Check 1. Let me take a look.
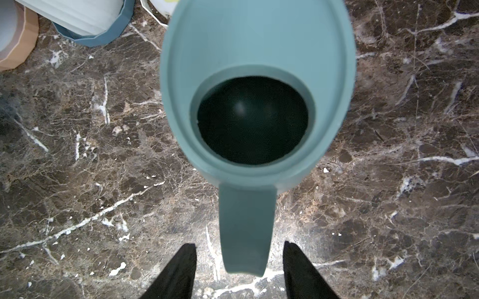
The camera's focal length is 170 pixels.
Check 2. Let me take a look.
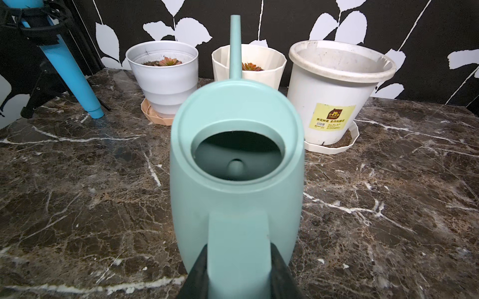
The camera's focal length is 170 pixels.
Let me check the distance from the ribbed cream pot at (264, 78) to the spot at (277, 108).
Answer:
19.2cm
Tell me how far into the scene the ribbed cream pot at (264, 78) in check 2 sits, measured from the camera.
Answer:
27.4cm
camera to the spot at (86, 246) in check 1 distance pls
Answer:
25.6cm
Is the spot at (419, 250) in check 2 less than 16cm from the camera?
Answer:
no
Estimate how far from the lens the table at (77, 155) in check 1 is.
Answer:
26.4cm
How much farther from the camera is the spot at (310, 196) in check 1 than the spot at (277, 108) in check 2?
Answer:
11.8cm
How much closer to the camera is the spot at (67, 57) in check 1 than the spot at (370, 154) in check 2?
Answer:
6.1cm
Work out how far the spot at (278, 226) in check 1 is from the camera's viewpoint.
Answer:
22.6cm
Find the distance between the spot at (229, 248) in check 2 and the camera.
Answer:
7.0cm
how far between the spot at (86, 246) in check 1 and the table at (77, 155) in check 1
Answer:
13.2cm
